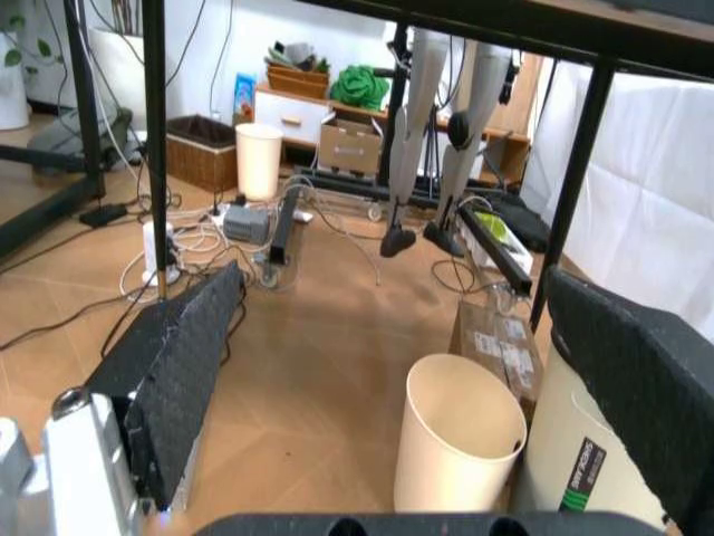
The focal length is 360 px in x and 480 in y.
**Question:** What's the minimum gripper opening that fits around the cream round bin at (259, 142)? (in centimeters) Tell me briefly.
**Answer:** Just about 21 cm.

**Question:** i need the depth for the cream round bin at (259, 142)
(in centimeters) Tell me briefly.
**Answer:** Roughly 182 cm from the viewpoint.

